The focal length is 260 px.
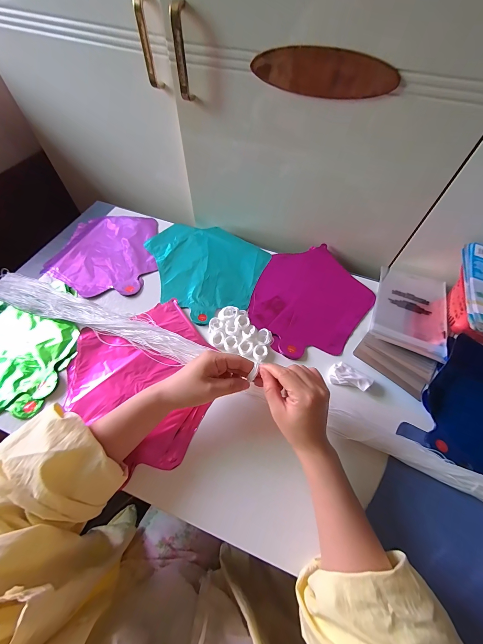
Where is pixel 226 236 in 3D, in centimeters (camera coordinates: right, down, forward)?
(-3.3, -19.4, 58.7)

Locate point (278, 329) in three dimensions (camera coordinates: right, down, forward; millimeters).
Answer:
(64, 13, 449)

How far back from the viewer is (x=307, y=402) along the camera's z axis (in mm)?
278

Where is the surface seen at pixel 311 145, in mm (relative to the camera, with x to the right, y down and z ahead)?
(172, -432, 632)

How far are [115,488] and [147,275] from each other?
1.189 ft

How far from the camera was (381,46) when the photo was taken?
827 millimetres

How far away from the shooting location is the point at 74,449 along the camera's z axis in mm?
274

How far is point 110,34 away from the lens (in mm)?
886

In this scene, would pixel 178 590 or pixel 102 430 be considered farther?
pixel 178 590

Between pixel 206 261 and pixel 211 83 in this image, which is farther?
pixel 206 261

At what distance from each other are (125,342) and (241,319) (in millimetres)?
200

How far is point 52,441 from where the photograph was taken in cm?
27.4

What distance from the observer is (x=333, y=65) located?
13.66 inches

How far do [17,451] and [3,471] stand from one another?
0.019 m

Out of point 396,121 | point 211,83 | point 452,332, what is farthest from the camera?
point 396,121

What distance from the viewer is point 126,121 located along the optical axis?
1083 millimetres

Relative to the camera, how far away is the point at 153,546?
0.425 m

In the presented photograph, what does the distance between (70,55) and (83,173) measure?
1.133 feet

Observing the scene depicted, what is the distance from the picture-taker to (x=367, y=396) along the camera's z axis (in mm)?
395

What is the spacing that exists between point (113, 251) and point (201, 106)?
318 millimetres

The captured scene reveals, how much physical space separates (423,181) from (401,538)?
0.645 m

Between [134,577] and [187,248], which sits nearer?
[134,577]

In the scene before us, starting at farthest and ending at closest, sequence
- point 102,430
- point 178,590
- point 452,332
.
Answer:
point 452,332
point 178,590
point 102,430
